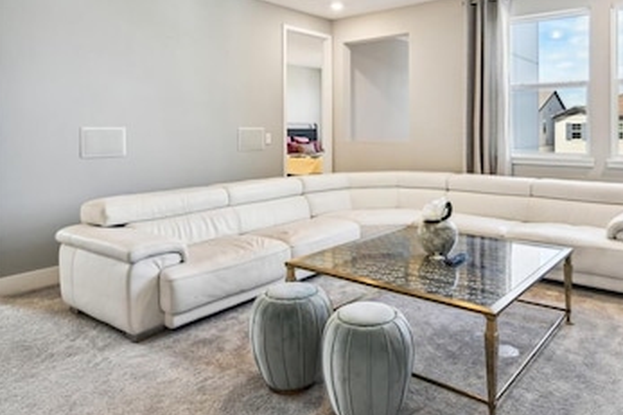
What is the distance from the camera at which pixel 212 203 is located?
402cm

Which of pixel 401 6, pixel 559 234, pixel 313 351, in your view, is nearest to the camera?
pixel 313 351

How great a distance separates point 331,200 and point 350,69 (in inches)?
80.4

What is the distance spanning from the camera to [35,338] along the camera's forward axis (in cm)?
310

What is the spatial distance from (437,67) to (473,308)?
12.2ft

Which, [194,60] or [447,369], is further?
[194,60]

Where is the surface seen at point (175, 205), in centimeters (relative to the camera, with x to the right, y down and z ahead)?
(-100, -4, 378)

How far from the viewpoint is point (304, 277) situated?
3919 millimetres

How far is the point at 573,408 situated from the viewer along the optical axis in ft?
6.75

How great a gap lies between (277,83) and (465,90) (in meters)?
2.12

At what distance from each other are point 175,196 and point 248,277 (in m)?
0.97

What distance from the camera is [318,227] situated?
4.09 metres

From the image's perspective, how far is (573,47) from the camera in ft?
13.9

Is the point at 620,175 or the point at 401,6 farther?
the point at 401,6

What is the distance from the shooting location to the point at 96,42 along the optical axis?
402 centimetres

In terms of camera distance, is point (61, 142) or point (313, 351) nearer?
point (313, 351)

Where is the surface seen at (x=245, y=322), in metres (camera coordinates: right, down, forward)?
(-0.39, 0.69, 3.15)

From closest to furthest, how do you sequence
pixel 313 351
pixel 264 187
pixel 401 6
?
pixel 313 351, pixel 264 187, pixel 401 6

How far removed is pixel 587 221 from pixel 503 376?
215cm

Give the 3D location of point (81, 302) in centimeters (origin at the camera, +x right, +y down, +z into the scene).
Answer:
(-141, 56, 330)

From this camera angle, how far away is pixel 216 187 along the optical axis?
4146mm

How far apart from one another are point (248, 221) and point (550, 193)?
2.66m

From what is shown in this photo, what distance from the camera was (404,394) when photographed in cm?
201
